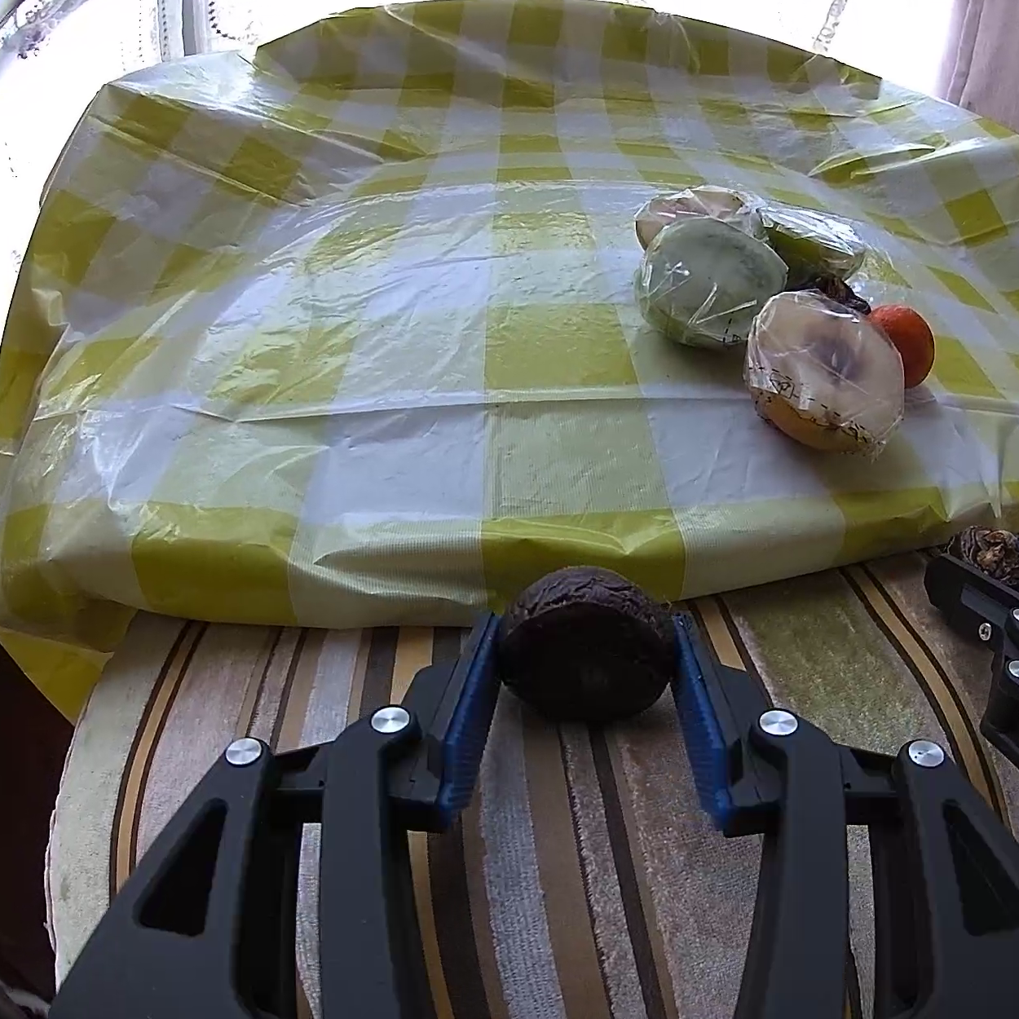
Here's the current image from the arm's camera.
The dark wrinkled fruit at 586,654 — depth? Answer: about 104mm
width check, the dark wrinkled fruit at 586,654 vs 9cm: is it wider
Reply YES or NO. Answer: NO
